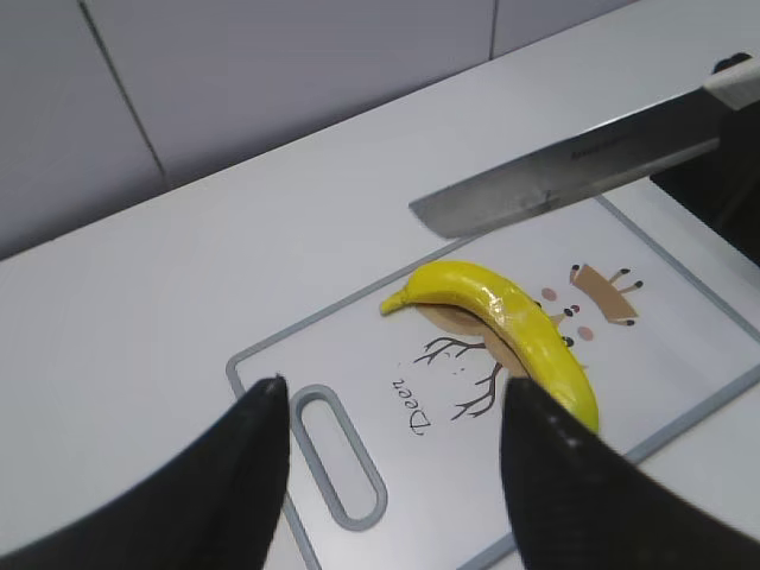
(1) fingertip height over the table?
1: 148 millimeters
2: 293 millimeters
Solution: 2: 293 millimeters
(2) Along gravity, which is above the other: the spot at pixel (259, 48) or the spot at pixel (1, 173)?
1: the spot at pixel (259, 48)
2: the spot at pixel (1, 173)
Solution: 1: the spot at pixel (259, 48)
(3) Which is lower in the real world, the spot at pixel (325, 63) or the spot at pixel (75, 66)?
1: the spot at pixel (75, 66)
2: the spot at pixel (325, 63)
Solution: 2: the spot at pixel (325, 63)
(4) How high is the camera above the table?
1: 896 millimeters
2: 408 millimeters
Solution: 2: 408 millimeters
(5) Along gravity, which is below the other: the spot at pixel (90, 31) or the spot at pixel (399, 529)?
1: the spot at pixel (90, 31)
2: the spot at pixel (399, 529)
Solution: 2: the spot at pixel (399, 529)
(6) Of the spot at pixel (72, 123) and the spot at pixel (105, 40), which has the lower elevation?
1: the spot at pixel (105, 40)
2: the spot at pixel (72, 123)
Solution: 2: the spot at pixel (72, 123)
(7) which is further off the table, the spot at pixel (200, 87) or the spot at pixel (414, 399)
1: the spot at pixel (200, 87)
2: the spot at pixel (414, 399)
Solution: 1: the spot at pixel (200, 87)
